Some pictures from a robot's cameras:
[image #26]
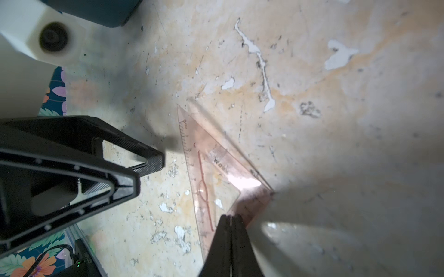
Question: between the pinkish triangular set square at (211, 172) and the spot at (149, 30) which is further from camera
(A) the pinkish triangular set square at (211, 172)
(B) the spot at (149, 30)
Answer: B

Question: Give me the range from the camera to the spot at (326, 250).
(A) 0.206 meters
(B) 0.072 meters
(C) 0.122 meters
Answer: B

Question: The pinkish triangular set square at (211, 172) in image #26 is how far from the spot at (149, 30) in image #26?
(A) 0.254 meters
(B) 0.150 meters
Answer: B

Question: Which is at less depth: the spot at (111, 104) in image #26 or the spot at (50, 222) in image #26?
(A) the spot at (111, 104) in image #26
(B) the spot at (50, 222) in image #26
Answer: B

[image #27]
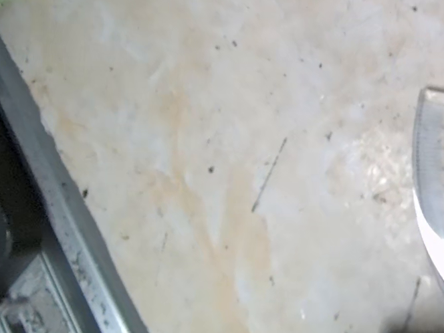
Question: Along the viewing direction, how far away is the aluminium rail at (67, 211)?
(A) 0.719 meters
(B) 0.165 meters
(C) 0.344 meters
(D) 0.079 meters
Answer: B

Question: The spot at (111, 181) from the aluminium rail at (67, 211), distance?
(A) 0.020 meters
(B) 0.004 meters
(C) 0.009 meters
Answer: A

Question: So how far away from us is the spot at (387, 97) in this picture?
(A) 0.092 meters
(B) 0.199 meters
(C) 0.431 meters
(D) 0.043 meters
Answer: A

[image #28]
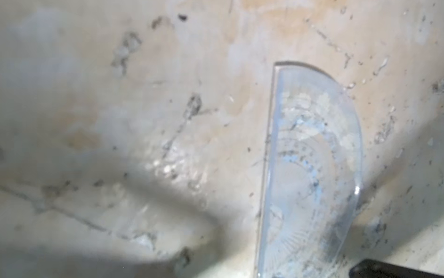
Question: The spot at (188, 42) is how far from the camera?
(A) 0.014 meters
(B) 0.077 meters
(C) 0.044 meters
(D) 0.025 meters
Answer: B

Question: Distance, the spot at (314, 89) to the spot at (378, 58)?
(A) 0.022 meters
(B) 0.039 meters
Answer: B

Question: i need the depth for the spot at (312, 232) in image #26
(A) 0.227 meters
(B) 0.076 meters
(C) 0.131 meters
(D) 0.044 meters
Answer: B

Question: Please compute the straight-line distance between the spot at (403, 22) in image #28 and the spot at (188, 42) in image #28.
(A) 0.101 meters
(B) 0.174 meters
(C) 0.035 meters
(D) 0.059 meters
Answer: A

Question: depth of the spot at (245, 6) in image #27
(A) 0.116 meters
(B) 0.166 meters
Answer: A

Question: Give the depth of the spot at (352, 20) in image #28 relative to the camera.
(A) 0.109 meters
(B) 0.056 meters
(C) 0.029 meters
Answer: A

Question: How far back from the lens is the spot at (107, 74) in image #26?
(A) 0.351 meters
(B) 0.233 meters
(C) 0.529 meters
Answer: B

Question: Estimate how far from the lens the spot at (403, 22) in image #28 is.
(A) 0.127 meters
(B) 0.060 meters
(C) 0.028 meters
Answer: A

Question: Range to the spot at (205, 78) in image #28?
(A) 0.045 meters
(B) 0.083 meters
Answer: B

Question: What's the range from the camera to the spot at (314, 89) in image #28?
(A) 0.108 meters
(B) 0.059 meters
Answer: A

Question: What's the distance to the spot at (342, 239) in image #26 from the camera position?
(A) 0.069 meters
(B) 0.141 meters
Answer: A

